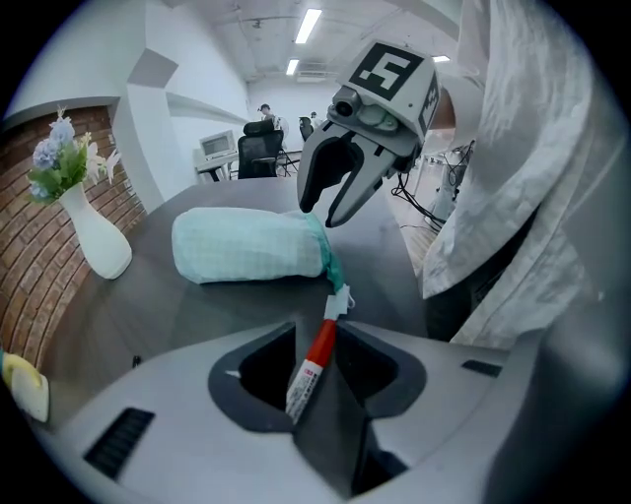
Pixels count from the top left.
- Check whether the camera can see a red pen.
- Yep
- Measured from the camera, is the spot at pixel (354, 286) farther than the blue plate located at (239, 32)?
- Not in frame
- Distance between the spot at pixel (359, 170) and the spot at pixel (251, 261) please
I need it in inches. Roughly is fine.
- 6 inches
- how far apart the spot at pixel (321, 362) and the spot at pixel (316, 198)
I need it in inches. Roughly is fine.
- 7 inches
